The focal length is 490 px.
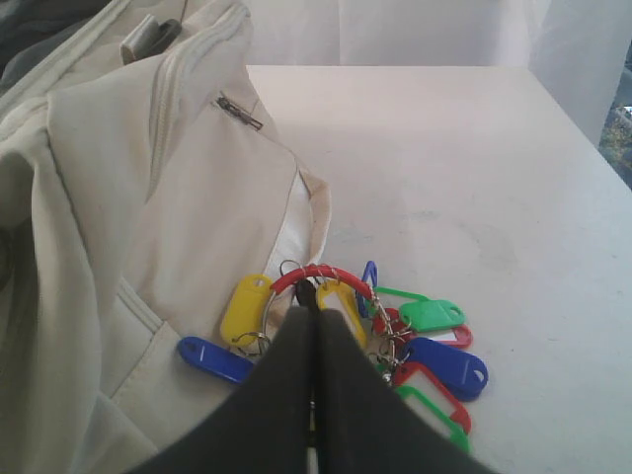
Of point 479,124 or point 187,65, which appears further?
point 479,124

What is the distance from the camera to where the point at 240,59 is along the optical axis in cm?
28.8

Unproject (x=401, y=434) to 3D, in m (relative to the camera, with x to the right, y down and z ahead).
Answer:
(0.012, 0.030, 0.069)

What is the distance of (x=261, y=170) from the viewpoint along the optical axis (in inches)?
14.88

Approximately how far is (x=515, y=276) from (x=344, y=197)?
0.159 metres

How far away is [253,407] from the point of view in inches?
2.92

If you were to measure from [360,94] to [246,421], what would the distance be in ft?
1.929

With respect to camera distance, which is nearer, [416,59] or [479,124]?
[479,124]

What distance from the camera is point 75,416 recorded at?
194mm

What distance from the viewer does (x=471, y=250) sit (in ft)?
1.260

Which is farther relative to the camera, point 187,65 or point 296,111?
point 296,111

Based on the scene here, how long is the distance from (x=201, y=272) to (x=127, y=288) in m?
0.052

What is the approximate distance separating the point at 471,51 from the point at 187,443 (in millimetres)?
797

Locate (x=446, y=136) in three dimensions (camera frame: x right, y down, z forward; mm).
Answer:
(144, -87, 531)

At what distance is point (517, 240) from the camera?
0.393 meters

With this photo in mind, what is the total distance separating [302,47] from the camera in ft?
2.489

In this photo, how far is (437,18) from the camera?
73.0 centimetres

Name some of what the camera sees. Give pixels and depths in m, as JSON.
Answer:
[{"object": "bag", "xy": [118, 197], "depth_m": 0.196}, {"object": "key tags", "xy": [421, 336], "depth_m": 0.300}]
